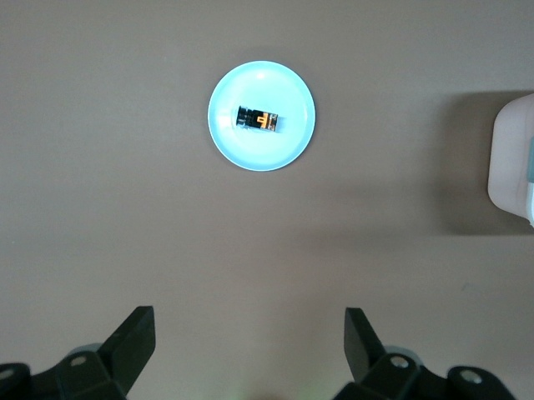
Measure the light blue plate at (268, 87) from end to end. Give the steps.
Actual size ≈ 18.5 cm
Edges: (261, 61), (261, 170)
Size in the image = 170 - 61 = 109 px
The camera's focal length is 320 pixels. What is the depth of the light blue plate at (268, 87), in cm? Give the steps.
Distance = focal length * actual size / size in the image = 320 * 18.5 / 109 = 54.3 cm
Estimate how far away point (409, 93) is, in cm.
56.1
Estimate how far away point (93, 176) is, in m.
0.60
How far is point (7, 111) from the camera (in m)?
0.58
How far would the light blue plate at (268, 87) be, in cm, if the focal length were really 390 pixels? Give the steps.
Distance = focal length * actual size / size in the image = 390 * 18.5 / 109 = 66.2 cm
